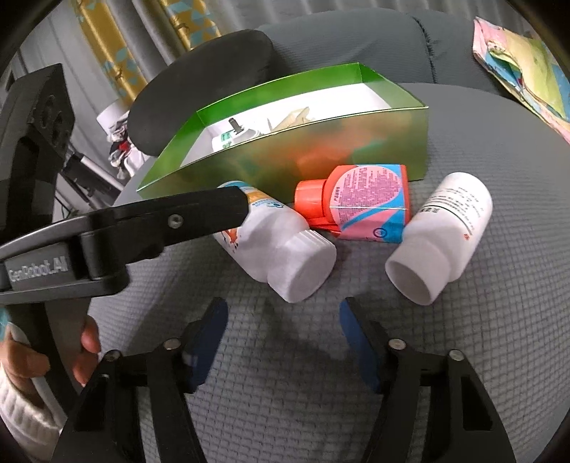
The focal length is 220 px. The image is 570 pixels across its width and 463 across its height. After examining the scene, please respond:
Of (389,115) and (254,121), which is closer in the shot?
(389,115)

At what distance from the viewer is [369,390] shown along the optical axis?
9.1 centimetres

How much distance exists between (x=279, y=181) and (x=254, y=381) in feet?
0.48

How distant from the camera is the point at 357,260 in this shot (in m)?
0.14

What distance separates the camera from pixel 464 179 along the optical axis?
96 mm

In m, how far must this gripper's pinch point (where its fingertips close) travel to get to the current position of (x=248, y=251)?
0.04

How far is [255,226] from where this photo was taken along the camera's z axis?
12.5cm

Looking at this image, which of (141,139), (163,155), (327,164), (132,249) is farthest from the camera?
(141,139)

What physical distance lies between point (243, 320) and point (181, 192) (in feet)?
0.41

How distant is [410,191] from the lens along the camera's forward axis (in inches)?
6.24

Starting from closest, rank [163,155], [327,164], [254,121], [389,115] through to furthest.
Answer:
1. [389,115]
2. [327,164]
3. [163,155]
4. [254,121]

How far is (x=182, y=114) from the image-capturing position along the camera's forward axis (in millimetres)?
331

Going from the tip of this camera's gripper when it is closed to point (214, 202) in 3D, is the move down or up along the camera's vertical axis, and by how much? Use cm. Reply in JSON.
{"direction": "up", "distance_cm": 5.2}

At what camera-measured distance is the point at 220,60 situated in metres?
0.29

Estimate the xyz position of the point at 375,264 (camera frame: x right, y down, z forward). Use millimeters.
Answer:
(59, 14, 134)

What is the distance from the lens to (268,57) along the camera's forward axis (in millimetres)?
254

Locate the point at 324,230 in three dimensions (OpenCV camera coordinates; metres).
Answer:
(0.030, -0.009, 0.160)

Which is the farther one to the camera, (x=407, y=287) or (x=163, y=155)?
(x=163, y=155)

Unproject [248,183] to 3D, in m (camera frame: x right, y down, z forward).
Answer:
(-0.029, -0.049, 0.174)

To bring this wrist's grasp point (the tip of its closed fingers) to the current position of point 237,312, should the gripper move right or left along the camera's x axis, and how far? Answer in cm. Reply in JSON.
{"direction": "left", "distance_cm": 3.4}

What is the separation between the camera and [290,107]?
28.1 centimetres

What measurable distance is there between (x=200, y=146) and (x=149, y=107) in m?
0.24

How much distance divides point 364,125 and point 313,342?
0.14 m

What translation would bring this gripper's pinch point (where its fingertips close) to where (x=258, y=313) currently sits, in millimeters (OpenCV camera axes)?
(-18, 10, 12)

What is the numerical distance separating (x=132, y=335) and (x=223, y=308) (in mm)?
138

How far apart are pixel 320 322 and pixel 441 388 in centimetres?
8.2

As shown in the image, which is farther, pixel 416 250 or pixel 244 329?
pixel 244 329
